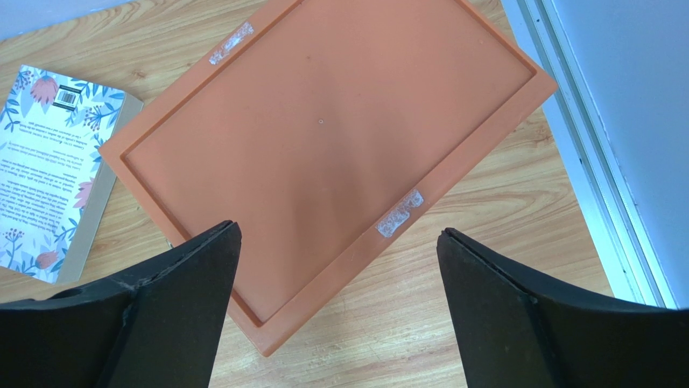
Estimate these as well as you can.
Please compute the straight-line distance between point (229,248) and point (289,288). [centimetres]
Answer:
7 centimetres
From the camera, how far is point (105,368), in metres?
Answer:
0.07 metres
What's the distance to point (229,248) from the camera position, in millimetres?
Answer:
137 millimetres
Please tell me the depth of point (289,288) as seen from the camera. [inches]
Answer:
8 inches
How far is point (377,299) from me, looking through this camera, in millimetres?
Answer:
337 millimetres
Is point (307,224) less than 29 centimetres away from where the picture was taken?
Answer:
yes
